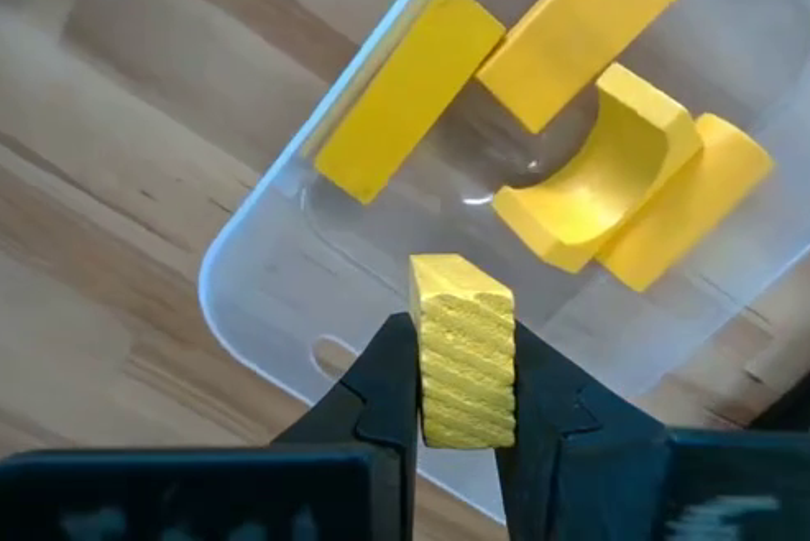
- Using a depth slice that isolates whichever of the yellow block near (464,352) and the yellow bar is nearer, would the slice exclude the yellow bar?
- Yes
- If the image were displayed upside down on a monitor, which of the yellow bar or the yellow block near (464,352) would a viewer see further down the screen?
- The yellow bar
